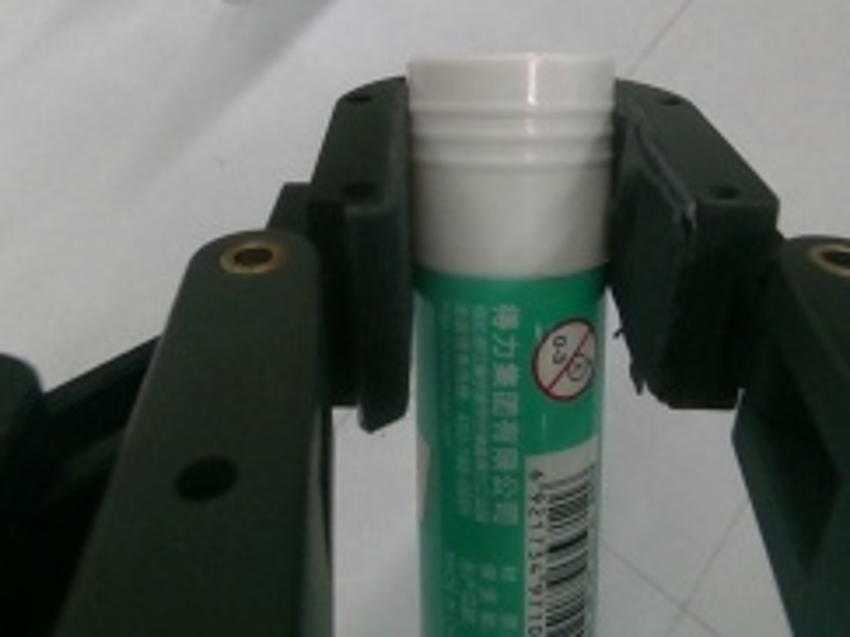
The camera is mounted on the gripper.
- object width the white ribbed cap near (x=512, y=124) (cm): 2
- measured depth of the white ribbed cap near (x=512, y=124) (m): 0.08
